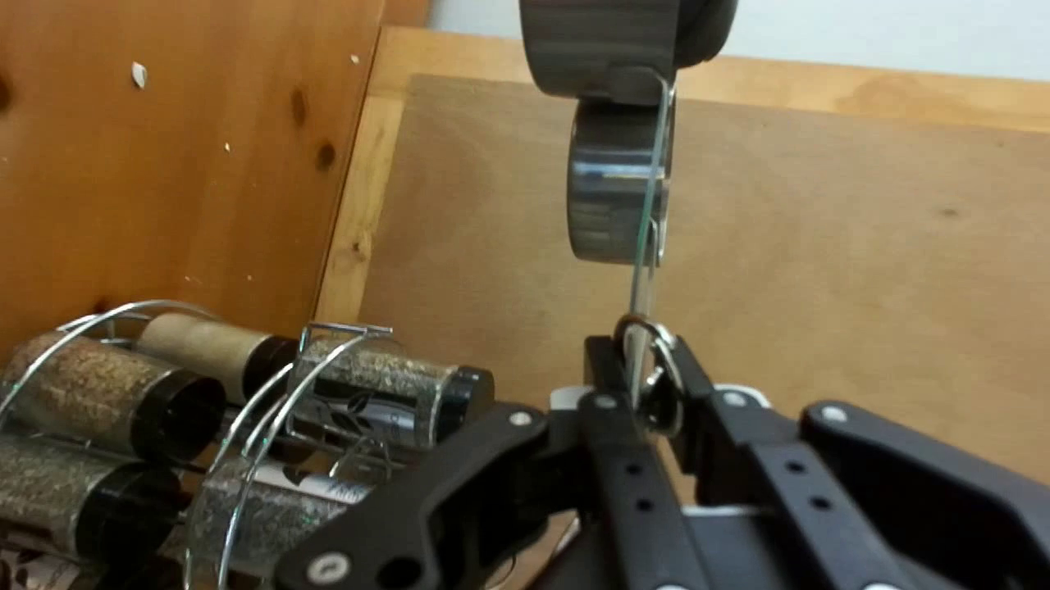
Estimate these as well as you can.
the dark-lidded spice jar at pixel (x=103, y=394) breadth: 4.4 cm.
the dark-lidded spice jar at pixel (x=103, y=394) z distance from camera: 27.0 cm.
